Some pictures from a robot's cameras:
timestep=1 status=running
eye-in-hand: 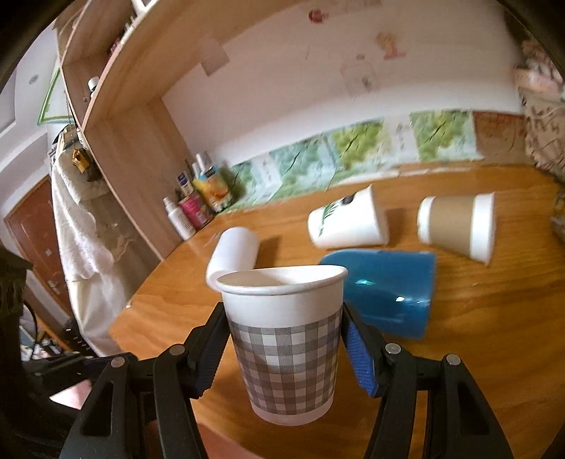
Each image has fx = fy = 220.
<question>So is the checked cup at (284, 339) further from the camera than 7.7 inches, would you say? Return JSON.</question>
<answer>{"answer": false}</answer>
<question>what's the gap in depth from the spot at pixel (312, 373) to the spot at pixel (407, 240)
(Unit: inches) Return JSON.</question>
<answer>{"answer_in": 6}</answer>
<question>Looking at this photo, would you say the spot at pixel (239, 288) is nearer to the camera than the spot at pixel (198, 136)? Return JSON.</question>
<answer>{"answer": true}</answer>
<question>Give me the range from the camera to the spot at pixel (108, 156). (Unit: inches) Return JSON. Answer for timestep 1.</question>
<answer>{"answer_in": 15}</answer>
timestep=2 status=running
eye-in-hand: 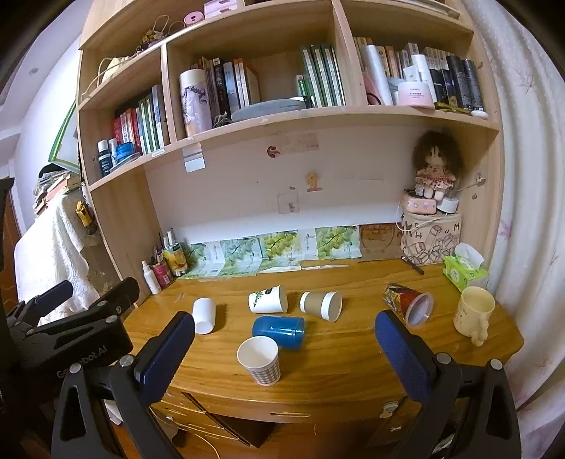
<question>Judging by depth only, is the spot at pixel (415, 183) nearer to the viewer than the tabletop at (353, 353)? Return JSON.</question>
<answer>{"answer": false}</answer>
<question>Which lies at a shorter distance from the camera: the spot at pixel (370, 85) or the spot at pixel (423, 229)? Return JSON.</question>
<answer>{"answer": "spot at pixel (370, 85)"}</answer>
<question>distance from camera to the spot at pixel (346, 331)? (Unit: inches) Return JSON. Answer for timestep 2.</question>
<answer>{"answer_in": 18}</answer>
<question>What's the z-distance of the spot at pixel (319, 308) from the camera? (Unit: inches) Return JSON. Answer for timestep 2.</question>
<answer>{"answer_in": 19}</answer>
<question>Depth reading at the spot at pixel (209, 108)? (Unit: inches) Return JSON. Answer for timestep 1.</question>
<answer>{"answer_in": 19}</answer>
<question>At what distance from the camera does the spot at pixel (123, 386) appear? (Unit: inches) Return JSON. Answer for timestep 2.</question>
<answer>{"answer_in": 2}</answer>
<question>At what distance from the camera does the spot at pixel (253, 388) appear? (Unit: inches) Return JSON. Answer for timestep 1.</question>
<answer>{"answer_in": 4}</answer>
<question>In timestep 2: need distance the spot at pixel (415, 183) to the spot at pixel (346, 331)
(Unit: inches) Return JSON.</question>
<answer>{"answer_in": 21}</answer>
